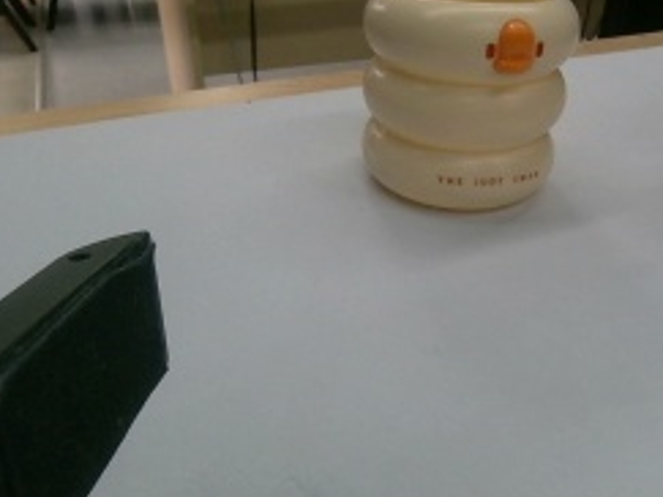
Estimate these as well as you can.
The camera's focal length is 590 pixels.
[request] how far is the spot at pixel <658, 435> from the spot at pixel <326, 157> in real life
Reply in plain English.
[reply] Best guess: 9.3 inches.
[request] Which one is farther, camera-wise: the spot at pixel <159, 170> or the spot at pixel <658, 435>? Reply in plain English.
[reply] The spot at pixel <159, 170> is further.
[request] Range to the spot at pixel <274, 481>? Reply in plain English.
[reply] 6.9 inches from the camera.
[request] In this picture, how far from the camera is the spot at pixel <225, 208>? Reply in plain English.
[reply] Approximately 12.1 inches.
[request] Find the depth of the spot at pixel <328, 279>. Reply in plain English.
[reply] Depth: 10.1 inches.
